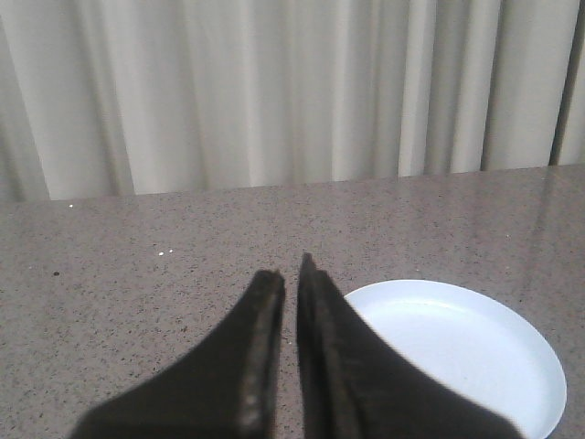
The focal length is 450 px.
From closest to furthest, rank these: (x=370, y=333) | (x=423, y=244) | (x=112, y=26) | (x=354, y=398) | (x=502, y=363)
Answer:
1. (x=354, y=398)
2. (x=370, y=333)
3. (x=502, y=363)
4. (x=423, y=244)
5. (x=112, y=26)

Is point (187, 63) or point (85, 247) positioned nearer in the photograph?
point (85, 247)

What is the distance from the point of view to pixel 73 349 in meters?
0.40

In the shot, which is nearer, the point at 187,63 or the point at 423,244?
the point at 423,244

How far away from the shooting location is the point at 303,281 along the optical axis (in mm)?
113

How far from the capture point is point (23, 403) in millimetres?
348

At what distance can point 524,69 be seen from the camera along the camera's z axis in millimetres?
676

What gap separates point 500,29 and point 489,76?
0.07 m

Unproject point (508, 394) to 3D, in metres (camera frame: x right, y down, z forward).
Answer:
(0.159, 0.144, 0.333)

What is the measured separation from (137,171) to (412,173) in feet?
1.41

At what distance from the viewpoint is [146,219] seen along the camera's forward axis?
62.2 cm

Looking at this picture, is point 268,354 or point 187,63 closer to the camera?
point 268,354

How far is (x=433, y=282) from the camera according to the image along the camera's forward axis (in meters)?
0.43

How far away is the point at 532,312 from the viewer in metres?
0.41

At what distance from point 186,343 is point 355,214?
293 mm

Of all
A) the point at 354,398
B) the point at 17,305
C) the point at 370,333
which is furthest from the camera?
the point at 17,305

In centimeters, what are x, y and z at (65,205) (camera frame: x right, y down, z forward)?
(-34.4, 0.9, 68.1)

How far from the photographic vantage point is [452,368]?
0.36 meters

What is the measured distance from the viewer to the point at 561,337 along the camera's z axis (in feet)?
1.25

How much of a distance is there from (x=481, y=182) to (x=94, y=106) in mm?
583

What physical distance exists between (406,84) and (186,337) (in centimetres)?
47.2

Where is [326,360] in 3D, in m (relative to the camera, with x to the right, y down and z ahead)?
(0.006, 0.028, 0.077)

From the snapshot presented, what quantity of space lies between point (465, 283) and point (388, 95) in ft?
1.07
